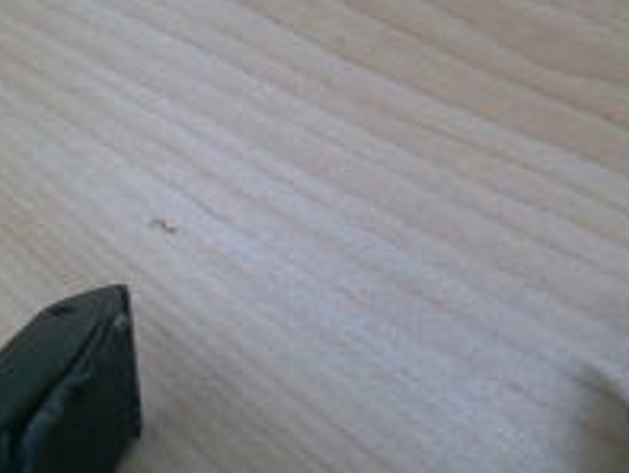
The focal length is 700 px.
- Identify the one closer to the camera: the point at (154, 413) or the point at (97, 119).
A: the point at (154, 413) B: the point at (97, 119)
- A
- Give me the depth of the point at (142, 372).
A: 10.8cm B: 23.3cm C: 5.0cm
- A
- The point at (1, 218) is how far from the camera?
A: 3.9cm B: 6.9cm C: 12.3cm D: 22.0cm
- C
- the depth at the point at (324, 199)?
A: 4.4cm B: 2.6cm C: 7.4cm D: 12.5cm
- D
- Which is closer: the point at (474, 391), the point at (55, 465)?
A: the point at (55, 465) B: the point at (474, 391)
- A
